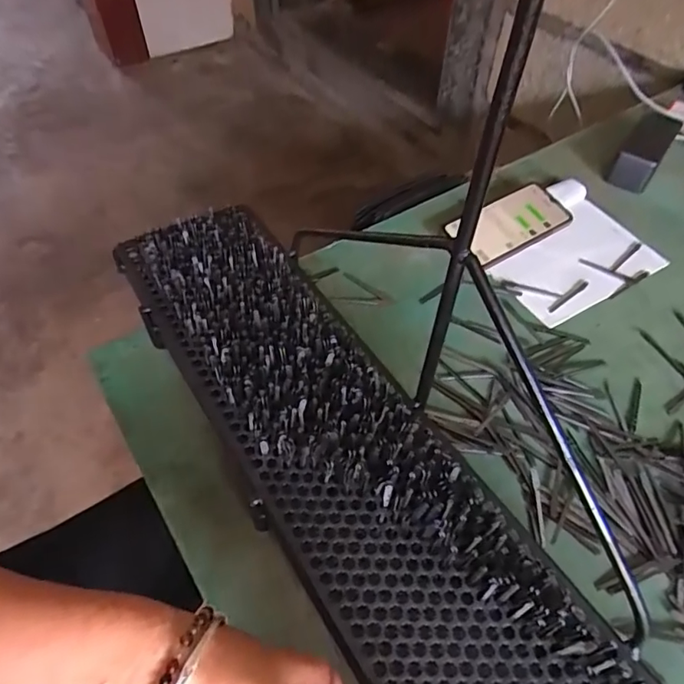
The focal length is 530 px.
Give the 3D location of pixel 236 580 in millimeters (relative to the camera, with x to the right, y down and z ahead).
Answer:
(-79, 179, 397)

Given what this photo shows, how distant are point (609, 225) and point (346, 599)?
1.855 feet

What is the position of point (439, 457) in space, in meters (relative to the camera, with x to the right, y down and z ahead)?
(0.069, 0.082, 0.379)

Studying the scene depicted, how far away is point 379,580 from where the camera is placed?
34.2 cm

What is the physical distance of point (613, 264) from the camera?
2.068 feet

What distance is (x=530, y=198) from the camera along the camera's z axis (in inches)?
26.49

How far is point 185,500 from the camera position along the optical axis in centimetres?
43.4

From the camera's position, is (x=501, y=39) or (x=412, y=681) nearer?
(x=412, y=681)

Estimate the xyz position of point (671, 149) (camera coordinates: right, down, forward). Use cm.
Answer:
(47.8, -27.9, 77.0)

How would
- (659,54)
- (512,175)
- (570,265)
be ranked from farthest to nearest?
(659,54)
(512,175)
(570,265)

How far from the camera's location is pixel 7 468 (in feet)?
3.702

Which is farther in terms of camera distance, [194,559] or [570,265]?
[570,265]

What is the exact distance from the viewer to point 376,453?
1.250 feet

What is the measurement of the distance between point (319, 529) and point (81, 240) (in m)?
1.459

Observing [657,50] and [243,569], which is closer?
[243,569]

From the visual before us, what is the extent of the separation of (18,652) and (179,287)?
0.299 m

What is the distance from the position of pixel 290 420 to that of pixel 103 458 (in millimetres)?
858

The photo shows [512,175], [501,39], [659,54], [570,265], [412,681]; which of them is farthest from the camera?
[501,39]

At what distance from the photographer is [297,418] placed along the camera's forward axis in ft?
1.299

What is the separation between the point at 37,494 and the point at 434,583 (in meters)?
0.978

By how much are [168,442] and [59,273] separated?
1.275 metres

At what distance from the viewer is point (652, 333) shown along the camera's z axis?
0.567 meters

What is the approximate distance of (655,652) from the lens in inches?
14.82
